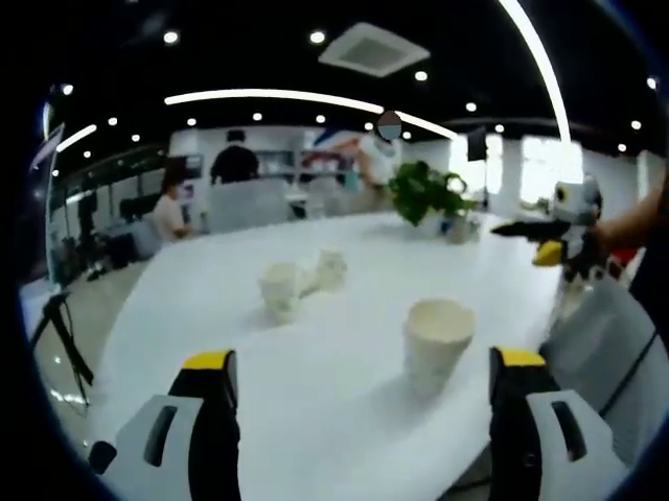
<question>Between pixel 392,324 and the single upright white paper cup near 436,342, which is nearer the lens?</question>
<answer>the single upright white paper cup near 436,342</answer>
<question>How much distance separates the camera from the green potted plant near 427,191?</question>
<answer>30.3 inches</answer>
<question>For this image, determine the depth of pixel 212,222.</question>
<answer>37.8 inches</answer>
